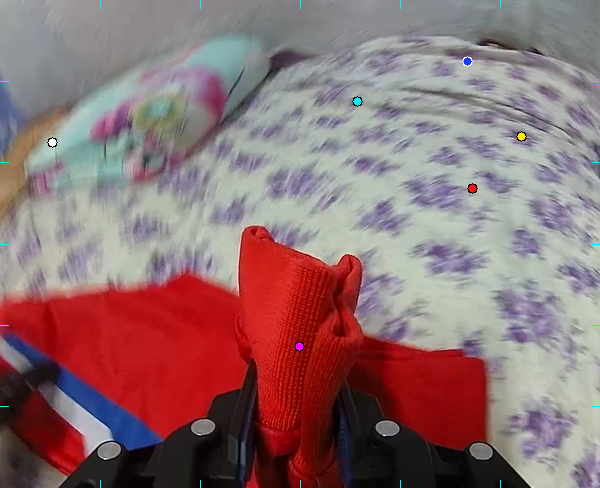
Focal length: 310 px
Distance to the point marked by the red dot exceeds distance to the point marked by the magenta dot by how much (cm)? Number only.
23.8

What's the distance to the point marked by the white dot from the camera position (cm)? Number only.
46.0

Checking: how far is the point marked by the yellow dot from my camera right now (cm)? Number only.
39.6

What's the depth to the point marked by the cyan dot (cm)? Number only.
51.2

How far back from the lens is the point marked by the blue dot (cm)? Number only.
46.4

